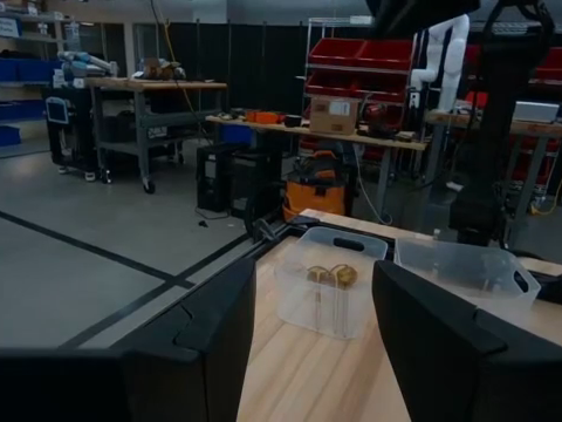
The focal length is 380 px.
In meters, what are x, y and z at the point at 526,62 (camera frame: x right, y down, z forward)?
(0.366, -0.221, 0.556)

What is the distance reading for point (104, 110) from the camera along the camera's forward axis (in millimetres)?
3741

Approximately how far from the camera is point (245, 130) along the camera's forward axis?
3.546 metres

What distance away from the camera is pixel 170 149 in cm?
454.9

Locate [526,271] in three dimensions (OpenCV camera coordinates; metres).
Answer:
(0.377, 0.093, 0.571)

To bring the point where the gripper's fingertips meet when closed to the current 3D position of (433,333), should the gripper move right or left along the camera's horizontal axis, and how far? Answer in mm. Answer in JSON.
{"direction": "right", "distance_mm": 18}

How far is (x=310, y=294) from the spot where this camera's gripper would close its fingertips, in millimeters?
525

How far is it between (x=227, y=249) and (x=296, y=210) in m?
0.624

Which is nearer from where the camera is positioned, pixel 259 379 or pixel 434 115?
pixel 259 379

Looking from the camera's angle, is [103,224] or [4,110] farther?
[4,110]

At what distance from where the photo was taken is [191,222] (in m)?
3.027

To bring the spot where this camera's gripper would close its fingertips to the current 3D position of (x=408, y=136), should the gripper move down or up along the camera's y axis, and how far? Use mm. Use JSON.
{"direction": "up", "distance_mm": 558}

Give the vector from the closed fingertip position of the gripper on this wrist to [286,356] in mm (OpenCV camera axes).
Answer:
(-5, 166, 373)

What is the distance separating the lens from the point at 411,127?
2803mm

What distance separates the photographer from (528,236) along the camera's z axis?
116.46 inches

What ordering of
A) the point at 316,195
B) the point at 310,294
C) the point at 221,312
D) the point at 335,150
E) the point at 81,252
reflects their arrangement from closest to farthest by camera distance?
the point at 221,312 → the point at 310,294 → the point at 81,252 → the point at 316,195 → the point at 335,150

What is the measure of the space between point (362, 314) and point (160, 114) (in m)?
3.481

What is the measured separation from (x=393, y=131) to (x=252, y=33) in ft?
9.578

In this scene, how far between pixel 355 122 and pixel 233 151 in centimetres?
103.8

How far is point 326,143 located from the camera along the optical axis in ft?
10.942

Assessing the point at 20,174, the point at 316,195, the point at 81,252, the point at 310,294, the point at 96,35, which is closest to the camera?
the point at 310,294

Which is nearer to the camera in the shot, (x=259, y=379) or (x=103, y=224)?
(x=259, y=379)

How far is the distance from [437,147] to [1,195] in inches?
142.39

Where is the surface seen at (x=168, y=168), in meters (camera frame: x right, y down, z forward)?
(-1.323, -0.500, 4.465)

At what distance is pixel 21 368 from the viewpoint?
34 mm

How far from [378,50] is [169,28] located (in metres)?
3.337

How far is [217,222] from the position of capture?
3060mm
